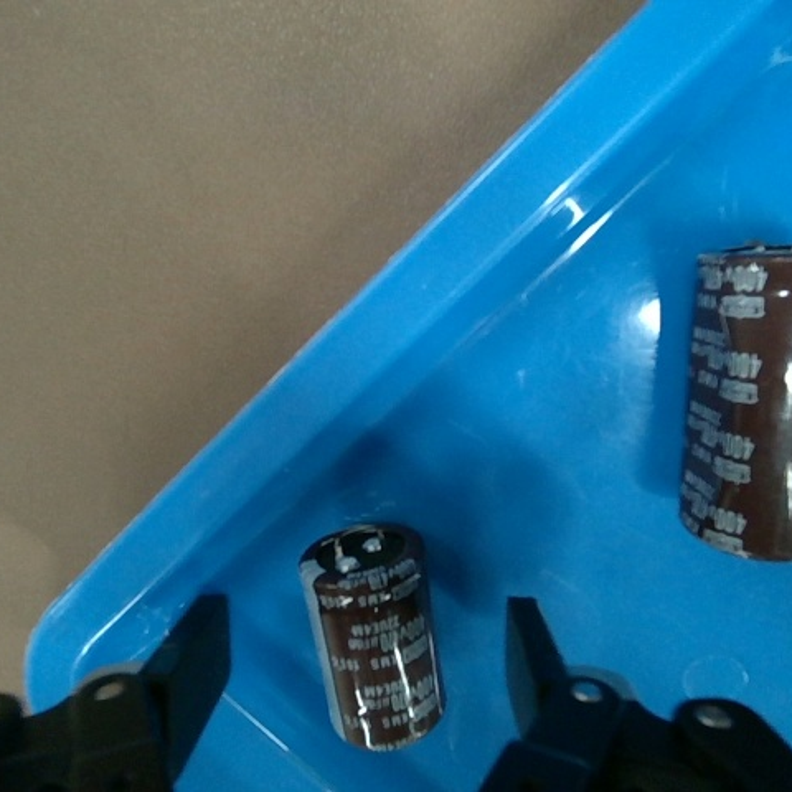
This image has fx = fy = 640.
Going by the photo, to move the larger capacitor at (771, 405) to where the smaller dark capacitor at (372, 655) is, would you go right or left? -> left
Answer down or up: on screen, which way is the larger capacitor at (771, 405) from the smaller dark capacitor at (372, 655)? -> up
